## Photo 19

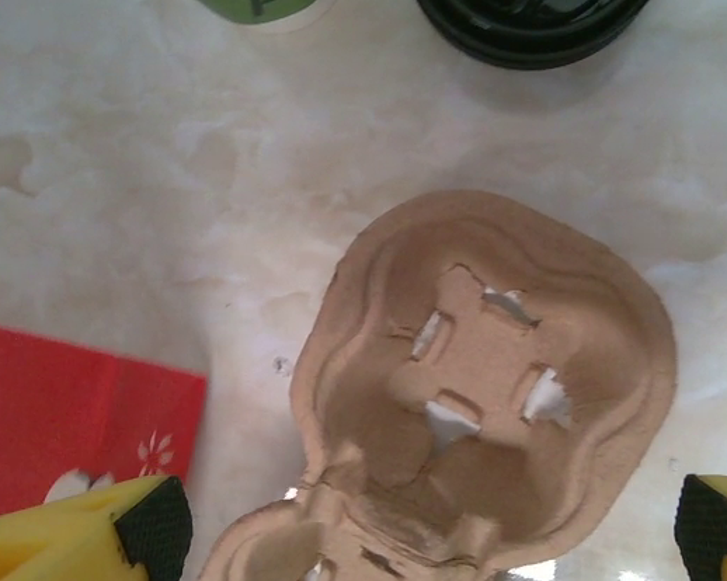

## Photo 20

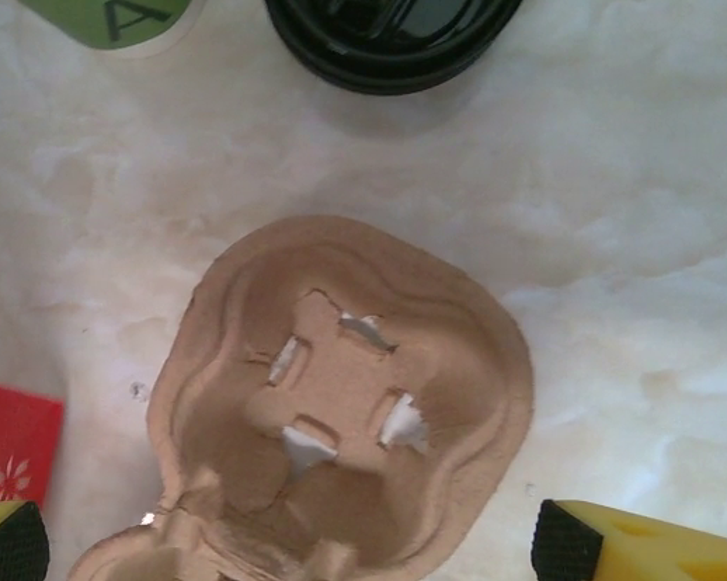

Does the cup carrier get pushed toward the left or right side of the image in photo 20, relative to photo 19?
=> Left
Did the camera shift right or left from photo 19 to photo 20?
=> Right
